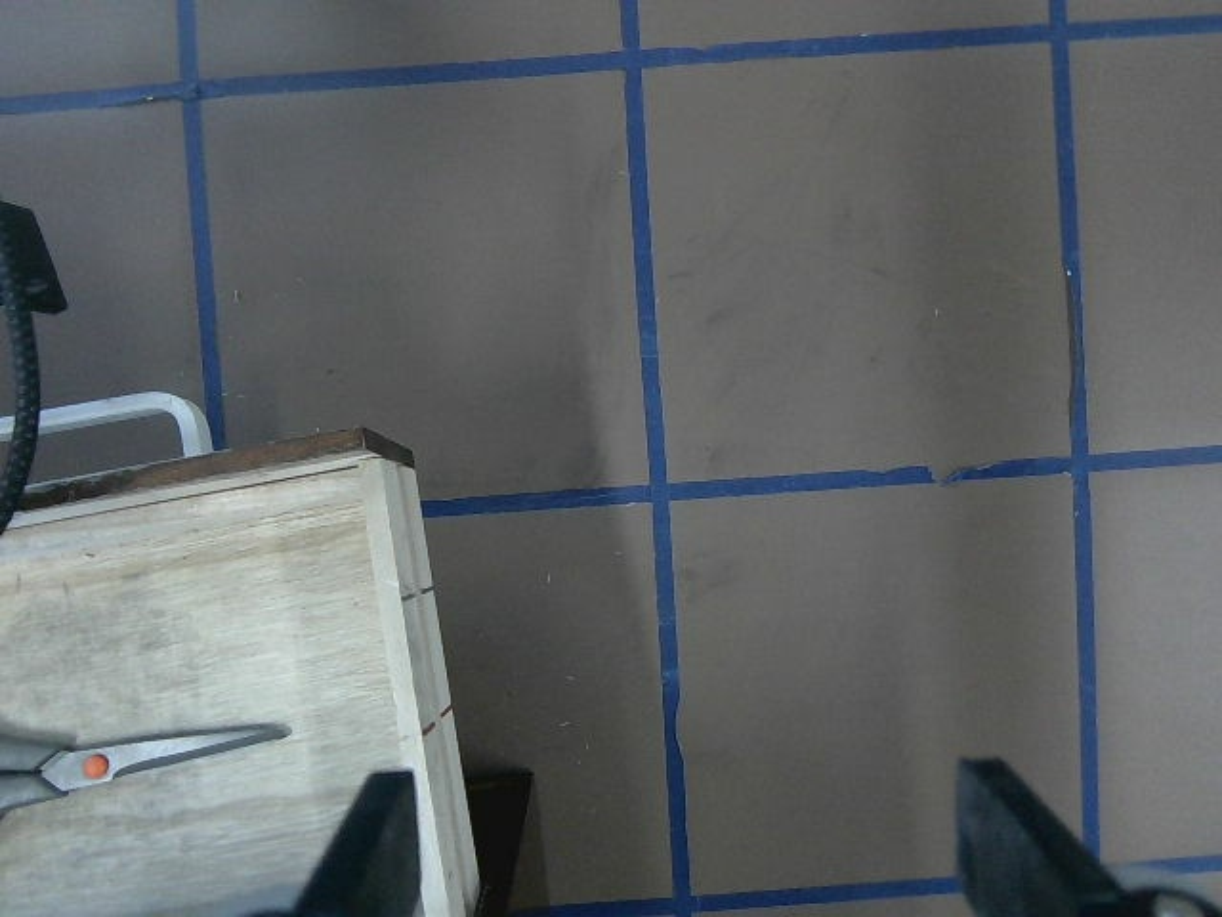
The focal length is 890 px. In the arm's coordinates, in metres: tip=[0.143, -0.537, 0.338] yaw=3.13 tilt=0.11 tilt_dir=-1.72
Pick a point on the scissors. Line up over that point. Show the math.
Scissors: at (41, 772)
Spot straight below the gripper: (633, 570)
Error right in the picture ≈ -0.257 m
Error up in the picture ≈ -0.067 m
Picture right, in the arm's axes = (cos(yaw), sin(yaw)) = (cos(3.13), sin(3.13)) = (-1.000, 0.012)
Picture up, in the arm's axes = (-sin(yaw), cos(yaw)) = (-0.012, -1.000)
Move = error right · picture right + error up · picture up = -0.257 · (-1.000, 0.012) + (-0.067) · (-0.012, -1.000) = (0.258, 0.064) m
New position = tip + move = (0.143, -0.537) + (0.258, 0.064) = (0.401, -0.473) m
Length of the move = √(0.258² + 0.064²) = 0.266 m
Lined up before the move (within 0.02 m)? 0.266 ≥ 0.02, so no
